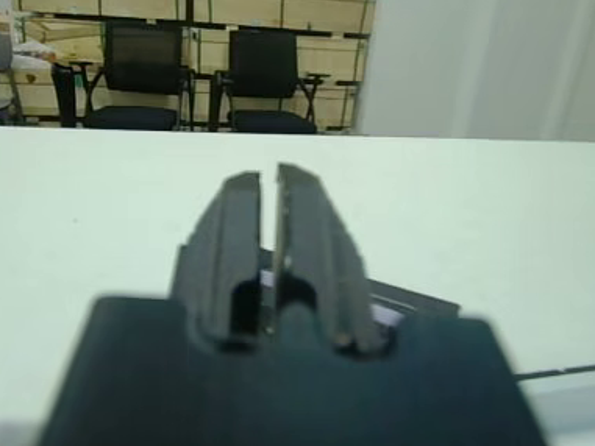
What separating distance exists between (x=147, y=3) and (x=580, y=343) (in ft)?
9.38

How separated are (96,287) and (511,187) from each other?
438 mm

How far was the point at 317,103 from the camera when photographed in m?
2.93

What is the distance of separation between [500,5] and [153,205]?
9.641ft

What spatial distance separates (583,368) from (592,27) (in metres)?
3.25

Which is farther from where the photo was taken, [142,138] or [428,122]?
[428,122]

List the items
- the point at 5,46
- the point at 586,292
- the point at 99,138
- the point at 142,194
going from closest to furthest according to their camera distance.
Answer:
the point at 586,292
the point at 142,194
the point at 99,138
the point at 5,46

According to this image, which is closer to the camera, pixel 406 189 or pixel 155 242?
pixel 155 242

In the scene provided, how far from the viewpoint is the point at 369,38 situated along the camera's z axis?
283.0cm

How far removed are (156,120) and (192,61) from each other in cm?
63.4

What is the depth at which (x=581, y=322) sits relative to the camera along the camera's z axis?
0.27 meters

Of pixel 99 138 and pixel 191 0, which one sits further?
pixel 191 0

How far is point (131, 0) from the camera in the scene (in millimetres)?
2560

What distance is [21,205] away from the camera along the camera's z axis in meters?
0.35

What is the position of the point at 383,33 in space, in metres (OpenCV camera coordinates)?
(0.498, -1.108, 2.730)

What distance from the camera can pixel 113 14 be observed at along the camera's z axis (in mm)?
2566

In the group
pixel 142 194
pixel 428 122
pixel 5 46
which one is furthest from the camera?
pixel 428 122

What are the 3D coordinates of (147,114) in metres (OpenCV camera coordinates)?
(-0.772, -0.560, 2.317)

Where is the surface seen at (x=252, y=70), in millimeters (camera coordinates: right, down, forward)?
(-256, -859, 2580)

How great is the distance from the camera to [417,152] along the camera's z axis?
0.65m

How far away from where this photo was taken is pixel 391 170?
1.773ft

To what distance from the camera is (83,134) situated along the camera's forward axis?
578 mm

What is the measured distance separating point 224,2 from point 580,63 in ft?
6.99
